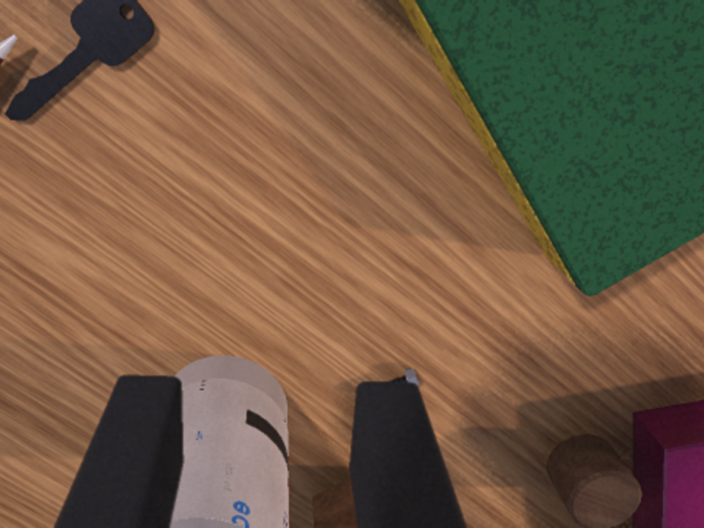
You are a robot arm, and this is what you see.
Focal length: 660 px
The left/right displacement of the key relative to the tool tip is 1.9 in left.
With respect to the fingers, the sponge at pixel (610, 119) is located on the right.
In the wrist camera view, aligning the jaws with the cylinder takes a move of 4.2 in right and 3.2 in down.
